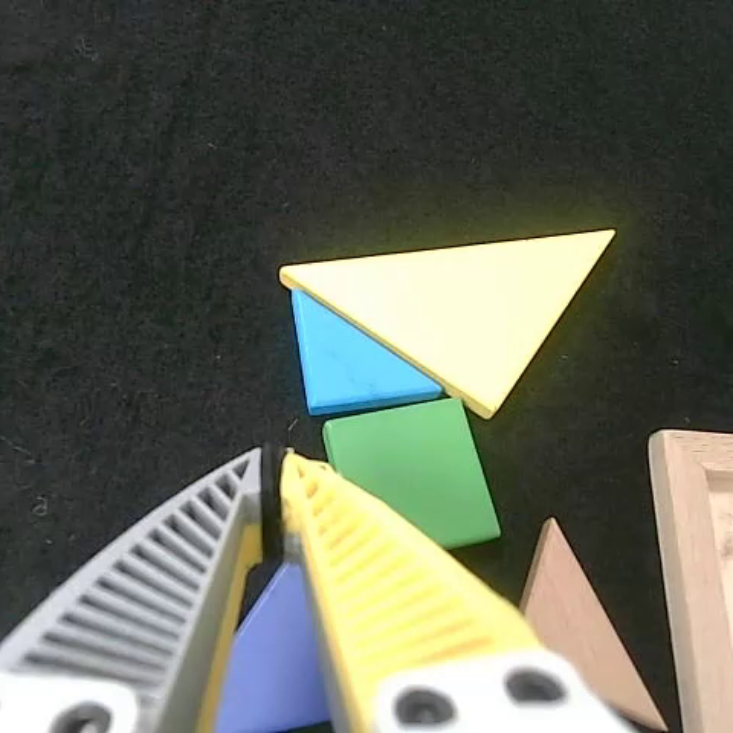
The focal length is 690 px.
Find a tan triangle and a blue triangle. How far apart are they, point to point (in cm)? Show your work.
Tan triangle: at (584, 619), depth ≈ 15.6 cm
Blue triangle: at (348, 368), depth ≈ 17.8 cm
Difference in the image plane ≈ 7.5 cm
Depth difference = 17.8 - 15.6 = 2.2 cm
Distance = sqrt(difference in the image plane^2 + depth difference^2) = sqrt(7.5^2 + 2.2^2) = 7.8 cm
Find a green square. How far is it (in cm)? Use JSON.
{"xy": [413, 471], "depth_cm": 16.7}
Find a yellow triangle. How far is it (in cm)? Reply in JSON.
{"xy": [454, 306], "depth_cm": 18.6}
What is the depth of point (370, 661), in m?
0.083
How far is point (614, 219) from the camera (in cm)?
21.0
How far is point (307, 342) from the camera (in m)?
0.181
